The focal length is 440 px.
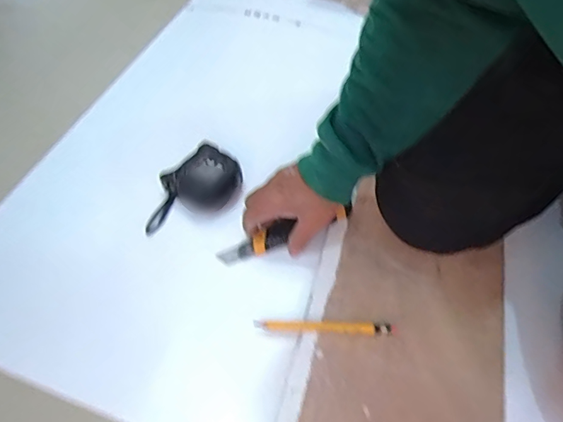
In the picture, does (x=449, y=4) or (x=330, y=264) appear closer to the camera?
(x=449, y=4)

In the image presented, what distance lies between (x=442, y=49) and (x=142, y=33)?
3.860 ft

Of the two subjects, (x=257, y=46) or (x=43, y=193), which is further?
(x=257, y=46)

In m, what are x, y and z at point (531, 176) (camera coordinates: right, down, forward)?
(0.237, -0.033, 0.416)

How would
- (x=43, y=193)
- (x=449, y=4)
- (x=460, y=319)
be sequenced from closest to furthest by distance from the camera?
(x=449, y=4)
(x=460, y=319)
(x=43, y=193)

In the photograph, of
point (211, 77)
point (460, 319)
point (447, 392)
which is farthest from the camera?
point (211, 77)

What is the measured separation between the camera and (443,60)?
14.76 inches

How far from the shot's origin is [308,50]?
32.25 inches

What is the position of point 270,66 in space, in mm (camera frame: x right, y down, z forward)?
(-21, -266, 806)

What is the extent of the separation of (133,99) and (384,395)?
1.888 feet

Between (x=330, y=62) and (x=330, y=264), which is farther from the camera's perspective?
(x=330, y=62)

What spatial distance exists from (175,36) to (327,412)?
0.681 meters

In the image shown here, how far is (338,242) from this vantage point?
520 millimetres

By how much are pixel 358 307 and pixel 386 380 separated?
78 mm

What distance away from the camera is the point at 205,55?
2.587 feet

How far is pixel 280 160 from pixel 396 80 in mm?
464

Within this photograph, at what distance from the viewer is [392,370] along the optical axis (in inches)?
17.25

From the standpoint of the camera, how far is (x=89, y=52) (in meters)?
1.268

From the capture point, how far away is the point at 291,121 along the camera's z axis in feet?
2.763

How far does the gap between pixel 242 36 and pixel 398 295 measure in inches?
22.19

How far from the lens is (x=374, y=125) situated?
420mm

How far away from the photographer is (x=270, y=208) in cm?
48.6

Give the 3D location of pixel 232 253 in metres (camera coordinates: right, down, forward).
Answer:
(-0.058, 0.051, 0.524)
